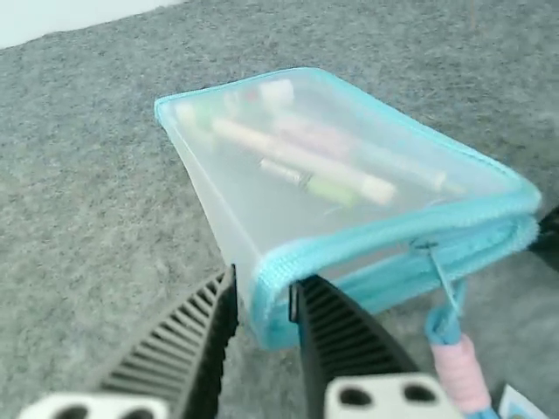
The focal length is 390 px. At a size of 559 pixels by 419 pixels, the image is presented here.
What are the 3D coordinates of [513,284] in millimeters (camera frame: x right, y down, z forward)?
(111, 34, 187)

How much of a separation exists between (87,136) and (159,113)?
0.191 feet

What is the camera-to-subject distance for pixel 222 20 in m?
0.338

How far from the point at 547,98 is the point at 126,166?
262 millimetres

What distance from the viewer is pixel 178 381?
3.18 inches

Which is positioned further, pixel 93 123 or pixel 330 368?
pixel 93 123

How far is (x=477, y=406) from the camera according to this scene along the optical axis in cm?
14.5

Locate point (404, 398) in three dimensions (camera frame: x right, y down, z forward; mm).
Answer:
(23, 35, 73)

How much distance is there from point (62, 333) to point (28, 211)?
0.088 metres

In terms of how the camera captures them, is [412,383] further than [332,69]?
No

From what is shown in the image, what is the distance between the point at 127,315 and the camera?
0.667 ft

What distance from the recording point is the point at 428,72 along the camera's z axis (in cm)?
25.9

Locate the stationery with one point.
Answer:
[306, 161]

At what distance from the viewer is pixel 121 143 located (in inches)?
10.51

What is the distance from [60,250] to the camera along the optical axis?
0.228 m

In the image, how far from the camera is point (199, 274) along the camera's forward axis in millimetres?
209

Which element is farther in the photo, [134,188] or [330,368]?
[134,188]

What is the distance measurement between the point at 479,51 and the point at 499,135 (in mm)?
71
